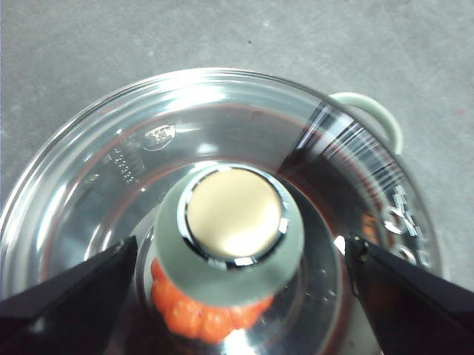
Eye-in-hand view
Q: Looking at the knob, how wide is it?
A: I'd put it at 0.041 m.
